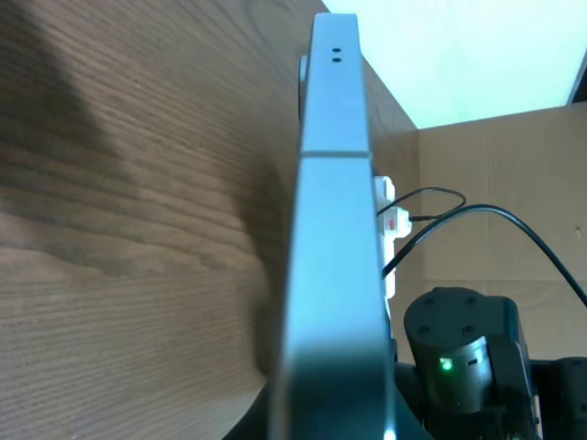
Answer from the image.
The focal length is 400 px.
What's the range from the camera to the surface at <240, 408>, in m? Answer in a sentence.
The surface at <240, 408> appears at a camera distance of 0.340 m.
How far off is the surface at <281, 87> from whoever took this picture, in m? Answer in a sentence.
The z-distance from the camera to the surface at <281, 87> is 0.430 m.
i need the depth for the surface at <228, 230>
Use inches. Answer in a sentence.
The distance between the lens and the surface at <228, 230> is 13.3 in.
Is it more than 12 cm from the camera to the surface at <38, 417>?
Yes.
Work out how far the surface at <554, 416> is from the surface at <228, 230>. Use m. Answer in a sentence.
Between the surface at <554, 416> and the surface at <228, 230>, the distance is 0.268 m.
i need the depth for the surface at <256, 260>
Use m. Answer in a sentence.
The camera sees the surface at <256, 260> at a depth of 0.373 m.
